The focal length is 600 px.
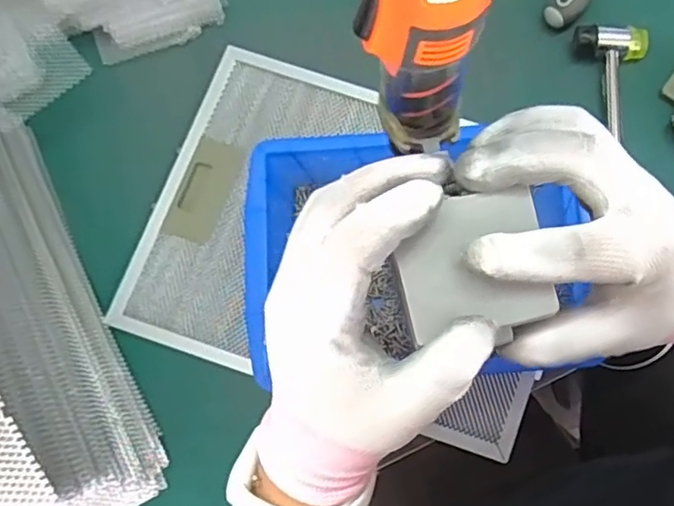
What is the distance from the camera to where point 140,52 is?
1.953ft

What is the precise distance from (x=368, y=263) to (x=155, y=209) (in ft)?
1.204

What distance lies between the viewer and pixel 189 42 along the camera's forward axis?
1.932ft

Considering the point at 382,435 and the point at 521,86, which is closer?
the point at 382,435

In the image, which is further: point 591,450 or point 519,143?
point 591,450

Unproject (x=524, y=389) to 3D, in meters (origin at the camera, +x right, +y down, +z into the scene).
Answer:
(0.147, 0.107, 0.446)

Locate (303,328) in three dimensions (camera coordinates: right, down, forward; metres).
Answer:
(-0.011, 0.030, 0.247)

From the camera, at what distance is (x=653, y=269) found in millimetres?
226

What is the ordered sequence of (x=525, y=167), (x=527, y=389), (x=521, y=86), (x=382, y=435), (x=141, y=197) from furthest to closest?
(x=141, y=197), (x=521, y=86), (x=527, y=389), (x=382, y=435), (x=525, y=167)

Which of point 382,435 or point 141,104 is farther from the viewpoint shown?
point 141,104

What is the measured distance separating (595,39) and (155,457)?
1.595ft

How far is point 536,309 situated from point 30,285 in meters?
0.398

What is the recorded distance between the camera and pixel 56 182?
1.906 feet

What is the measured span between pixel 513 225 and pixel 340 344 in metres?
0.084

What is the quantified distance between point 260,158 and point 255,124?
0.098 metres

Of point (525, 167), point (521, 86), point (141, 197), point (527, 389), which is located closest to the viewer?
point (525, 167)

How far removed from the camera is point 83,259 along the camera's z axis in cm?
56.0

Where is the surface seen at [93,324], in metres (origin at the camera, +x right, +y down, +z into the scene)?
(-0.182, 0.059, 0.534)

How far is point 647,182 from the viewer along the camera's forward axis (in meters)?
0.253

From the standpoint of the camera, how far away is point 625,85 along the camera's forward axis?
49.4 centimetres

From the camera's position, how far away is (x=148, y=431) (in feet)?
1.663

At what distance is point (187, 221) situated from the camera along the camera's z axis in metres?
0.552

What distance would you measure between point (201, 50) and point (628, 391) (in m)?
0.520
